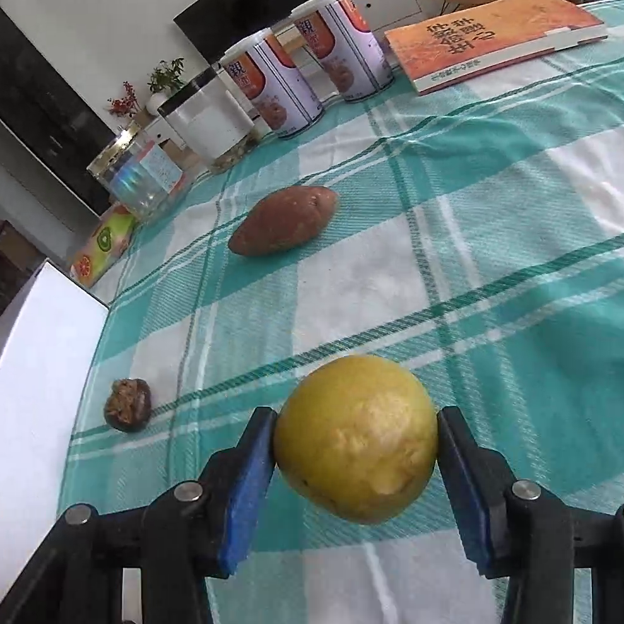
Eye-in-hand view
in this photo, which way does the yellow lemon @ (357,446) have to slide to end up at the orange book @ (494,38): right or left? right
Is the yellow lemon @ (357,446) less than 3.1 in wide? Yep.
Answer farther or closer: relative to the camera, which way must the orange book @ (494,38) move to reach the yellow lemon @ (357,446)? closer
